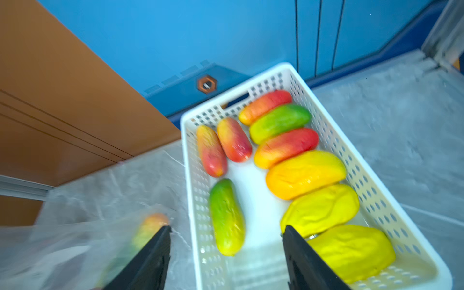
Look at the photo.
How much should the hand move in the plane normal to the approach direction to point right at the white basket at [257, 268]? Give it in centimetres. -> right 4.7 / down 20.6
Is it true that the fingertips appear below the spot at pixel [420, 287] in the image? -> no
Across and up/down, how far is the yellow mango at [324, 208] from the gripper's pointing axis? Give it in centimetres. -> right 13.7 / down 9.5
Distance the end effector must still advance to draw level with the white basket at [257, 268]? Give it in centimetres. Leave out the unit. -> 9.1
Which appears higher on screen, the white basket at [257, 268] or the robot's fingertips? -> the robot's fingertips
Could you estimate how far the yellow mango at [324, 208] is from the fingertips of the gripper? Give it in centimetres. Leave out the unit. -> 19.8
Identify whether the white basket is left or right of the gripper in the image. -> right
